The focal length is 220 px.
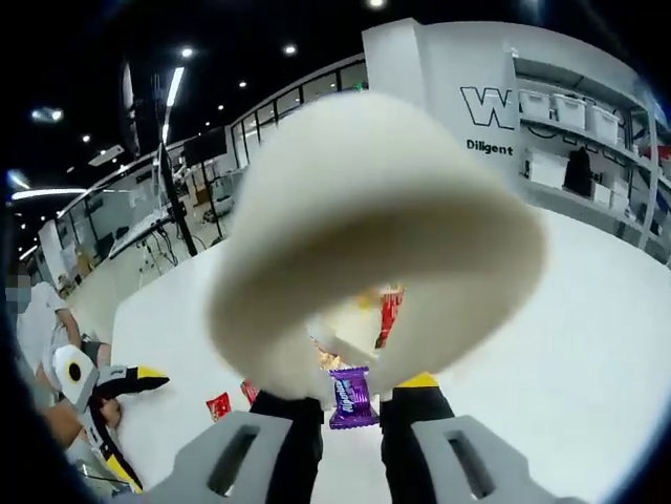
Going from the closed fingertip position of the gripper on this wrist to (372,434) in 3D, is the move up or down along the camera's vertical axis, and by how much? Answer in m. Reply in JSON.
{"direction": "down", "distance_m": 0.099}

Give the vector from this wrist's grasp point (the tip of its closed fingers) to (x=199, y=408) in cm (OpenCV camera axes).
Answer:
(-18.1, 11.4, 4.2)

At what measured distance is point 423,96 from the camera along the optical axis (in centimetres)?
170.6

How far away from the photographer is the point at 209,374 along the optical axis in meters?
0.215

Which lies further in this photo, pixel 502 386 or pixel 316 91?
pixel 316 91

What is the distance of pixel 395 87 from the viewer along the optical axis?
181.8cm

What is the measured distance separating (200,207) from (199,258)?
14.212 ft

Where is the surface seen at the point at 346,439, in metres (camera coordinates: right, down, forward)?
(0.000, 0.159, 0.151)

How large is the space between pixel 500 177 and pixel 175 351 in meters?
2.684

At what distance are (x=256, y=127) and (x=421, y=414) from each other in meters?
5.960

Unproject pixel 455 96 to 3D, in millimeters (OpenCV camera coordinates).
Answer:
(1172, -1785, 1670)

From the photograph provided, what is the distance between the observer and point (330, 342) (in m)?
0.235

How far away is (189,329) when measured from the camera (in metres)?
0.285

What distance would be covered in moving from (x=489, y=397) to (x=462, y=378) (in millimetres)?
38

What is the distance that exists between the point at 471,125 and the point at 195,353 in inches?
105.34

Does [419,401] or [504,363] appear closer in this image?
[419,401]

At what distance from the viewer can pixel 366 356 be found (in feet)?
0.668

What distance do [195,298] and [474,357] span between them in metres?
0.469

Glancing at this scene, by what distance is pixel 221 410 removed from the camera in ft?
0.559

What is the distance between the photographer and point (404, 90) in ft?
5.853

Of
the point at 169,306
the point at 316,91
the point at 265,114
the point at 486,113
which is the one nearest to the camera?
the point at 169,306

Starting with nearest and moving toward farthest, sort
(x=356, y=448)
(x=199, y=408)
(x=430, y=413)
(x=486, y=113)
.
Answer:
(x=430, y=413)
(x=356, y=448)
(x=199, y=408)
(x=486, y=113)

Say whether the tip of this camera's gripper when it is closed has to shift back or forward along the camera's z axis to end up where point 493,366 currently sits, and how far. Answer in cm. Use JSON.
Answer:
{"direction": "forward", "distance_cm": 5.7}

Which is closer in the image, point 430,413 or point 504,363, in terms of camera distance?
point 430,413

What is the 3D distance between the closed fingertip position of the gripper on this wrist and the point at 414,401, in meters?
0.062

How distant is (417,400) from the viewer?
0.068 meters

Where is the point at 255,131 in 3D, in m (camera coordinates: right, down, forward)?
(-2.254, -3.201, 4.432)
